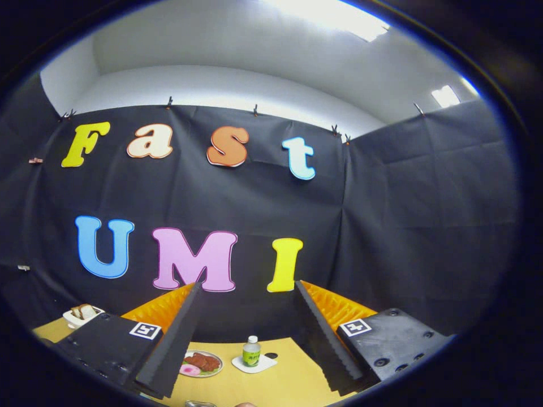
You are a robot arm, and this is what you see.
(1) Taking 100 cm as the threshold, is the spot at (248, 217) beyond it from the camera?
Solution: No
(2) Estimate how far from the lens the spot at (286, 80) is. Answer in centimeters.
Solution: 137.4 cm
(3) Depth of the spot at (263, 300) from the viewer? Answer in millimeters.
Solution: 696 mm
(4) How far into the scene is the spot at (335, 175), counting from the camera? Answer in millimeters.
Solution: 930 mm
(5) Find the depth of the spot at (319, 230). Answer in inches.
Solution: 32.8 in
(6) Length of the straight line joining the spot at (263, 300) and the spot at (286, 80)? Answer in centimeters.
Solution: 193.7 cm
